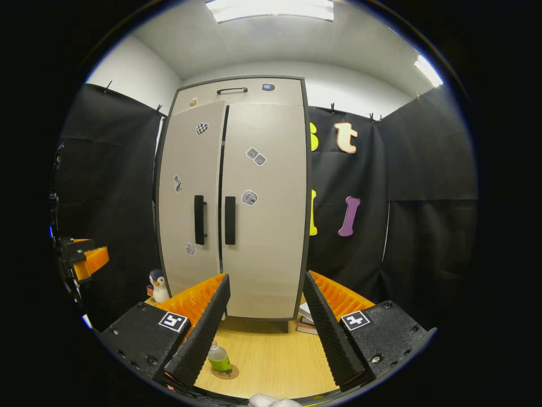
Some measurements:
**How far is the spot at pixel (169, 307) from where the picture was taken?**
2.9in

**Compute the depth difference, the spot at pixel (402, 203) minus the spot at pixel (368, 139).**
-5.2in

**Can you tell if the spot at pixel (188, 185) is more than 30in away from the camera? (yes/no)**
no

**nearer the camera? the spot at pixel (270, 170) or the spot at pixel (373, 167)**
the spot at pixel (270, 170)

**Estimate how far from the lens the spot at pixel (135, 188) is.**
30.7in

